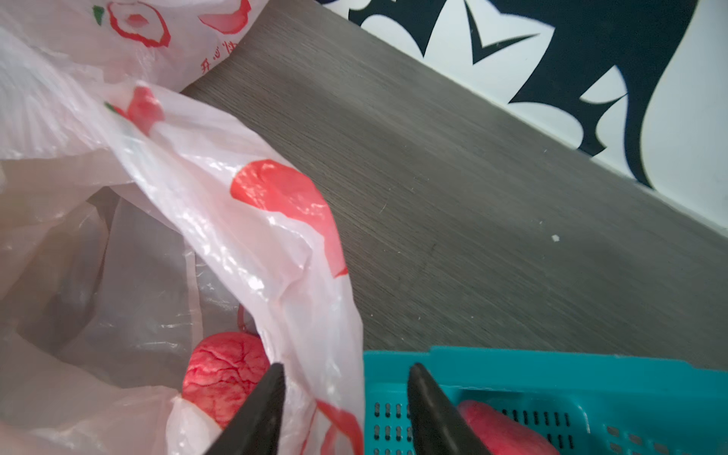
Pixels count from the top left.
<question>Would shoving the red apple at (508, 429) rightward bring it closer to the middle of the picture?</question>
<answer>no</answer>
<question>Nudging the red apple at (508, 429) sideways with fingers on its left side in the camera's view: away from the gripper or toward the gripper?</question>
<answer>away from the gripper</answer>
